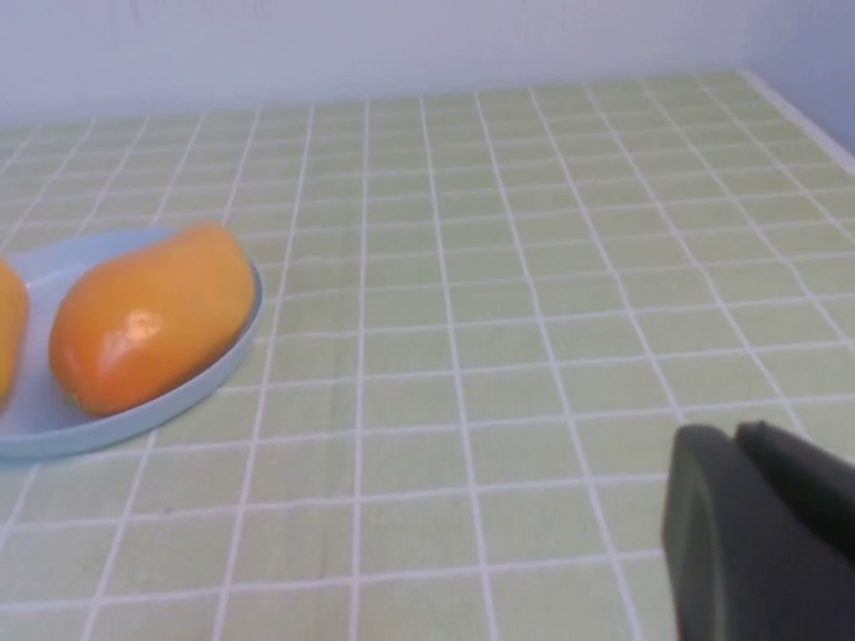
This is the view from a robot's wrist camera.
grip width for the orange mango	71 mm.
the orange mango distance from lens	382 mm.
